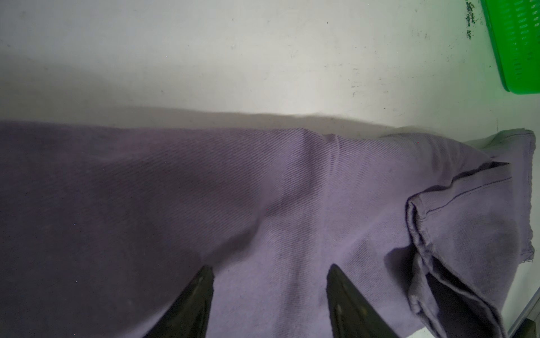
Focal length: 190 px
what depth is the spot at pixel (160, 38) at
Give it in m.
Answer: 0.109 m.
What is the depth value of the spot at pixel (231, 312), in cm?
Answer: 11.6 cm.
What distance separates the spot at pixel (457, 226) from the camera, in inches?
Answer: 8.0 in.
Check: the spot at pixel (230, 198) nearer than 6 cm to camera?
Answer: No.
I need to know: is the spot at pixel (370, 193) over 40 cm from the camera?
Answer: No.
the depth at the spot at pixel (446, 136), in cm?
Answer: 23.2 cm.
